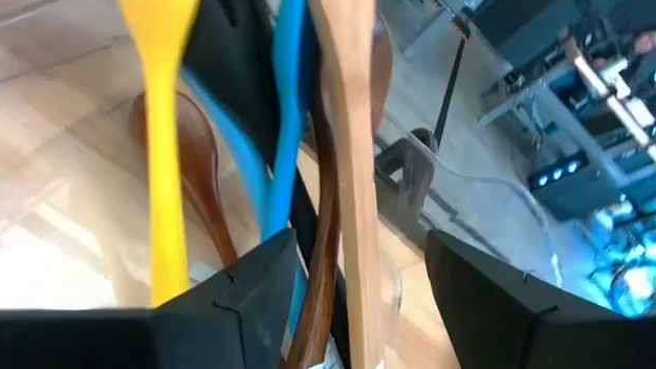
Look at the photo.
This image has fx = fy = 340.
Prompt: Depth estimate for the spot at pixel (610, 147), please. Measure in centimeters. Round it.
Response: ~278 cm.

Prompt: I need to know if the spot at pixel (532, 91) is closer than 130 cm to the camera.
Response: Nope.

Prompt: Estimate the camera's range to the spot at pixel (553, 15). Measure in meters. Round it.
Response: ~3.41 m.

